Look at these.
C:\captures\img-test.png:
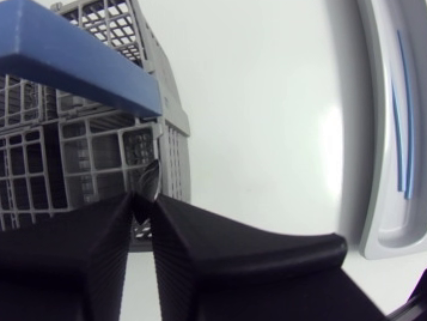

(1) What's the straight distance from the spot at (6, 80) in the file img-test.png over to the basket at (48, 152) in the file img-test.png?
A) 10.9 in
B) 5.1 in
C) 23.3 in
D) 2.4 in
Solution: D)
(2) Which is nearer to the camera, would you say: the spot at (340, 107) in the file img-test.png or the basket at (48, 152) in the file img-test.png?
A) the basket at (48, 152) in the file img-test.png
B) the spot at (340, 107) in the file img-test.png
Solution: A)
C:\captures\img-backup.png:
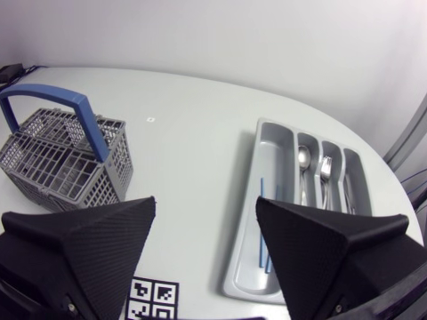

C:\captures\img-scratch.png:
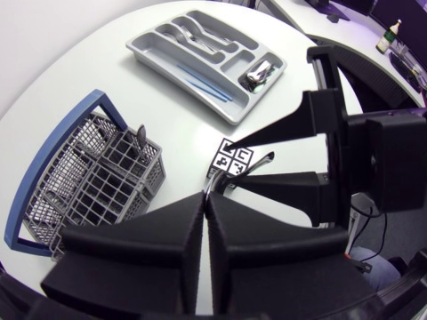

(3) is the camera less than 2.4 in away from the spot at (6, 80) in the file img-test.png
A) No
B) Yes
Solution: A)
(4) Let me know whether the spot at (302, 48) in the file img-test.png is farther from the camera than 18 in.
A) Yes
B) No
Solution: B)
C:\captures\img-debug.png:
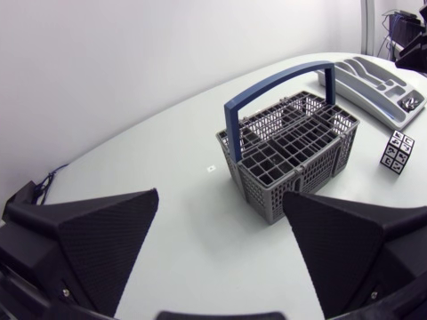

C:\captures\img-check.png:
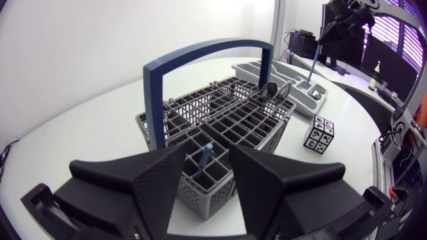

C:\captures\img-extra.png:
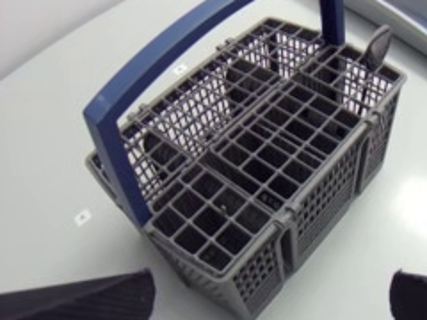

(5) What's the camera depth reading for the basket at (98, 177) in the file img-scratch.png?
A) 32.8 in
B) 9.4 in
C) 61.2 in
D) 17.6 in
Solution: B)
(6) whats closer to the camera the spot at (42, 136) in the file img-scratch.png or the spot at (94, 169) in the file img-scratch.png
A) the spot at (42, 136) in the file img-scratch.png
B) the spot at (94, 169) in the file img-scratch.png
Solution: B)
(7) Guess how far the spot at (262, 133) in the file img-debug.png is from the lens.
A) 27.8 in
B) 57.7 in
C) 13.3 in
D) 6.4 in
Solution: C)
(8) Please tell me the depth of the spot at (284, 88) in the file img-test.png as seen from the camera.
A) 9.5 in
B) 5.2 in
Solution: A)
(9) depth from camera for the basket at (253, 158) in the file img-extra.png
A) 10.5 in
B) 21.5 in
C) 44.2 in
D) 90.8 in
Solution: A)
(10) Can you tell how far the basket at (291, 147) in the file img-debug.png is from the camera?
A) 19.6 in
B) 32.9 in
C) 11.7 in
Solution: C)
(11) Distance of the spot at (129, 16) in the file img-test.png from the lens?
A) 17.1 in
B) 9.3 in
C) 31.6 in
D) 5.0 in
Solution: D)
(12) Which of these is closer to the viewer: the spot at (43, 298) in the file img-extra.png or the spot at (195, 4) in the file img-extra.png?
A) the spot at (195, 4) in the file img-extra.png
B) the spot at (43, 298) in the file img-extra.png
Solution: B)
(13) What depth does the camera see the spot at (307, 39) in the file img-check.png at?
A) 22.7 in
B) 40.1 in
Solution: B)
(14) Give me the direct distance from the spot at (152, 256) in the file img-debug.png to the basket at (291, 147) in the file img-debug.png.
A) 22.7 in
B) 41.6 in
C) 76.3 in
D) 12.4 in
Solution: D)
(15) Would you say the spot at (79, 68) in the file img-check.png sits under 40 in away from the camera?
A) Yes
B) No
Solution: A)
